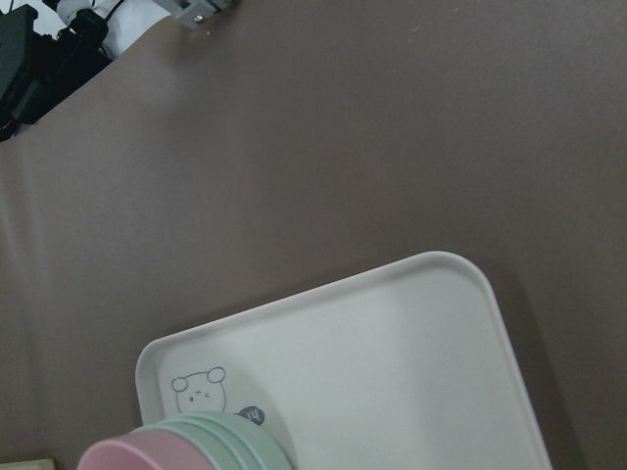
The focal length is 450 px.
**Question:** Could you estimate how far the spot at column 6, row 230 is from the camera, in inches?
**Answer:** 21

**Question:** Give the 3D distance separating the spot at column 466, row 337 and the spot at column 428, row 323. In inches, please.
**Answer:** 1

**Question:** Check whether the spot at column 466, row 337 lies at a greater depth than the spot at column 143, row 198. Return a boolean.
**Answer:** False

**Question:** Estimate, in the real 3D scene, the distance from the spot at column 98, row 266 to the spot at column 6, row 230. In inches, please.
**Answer:** 6

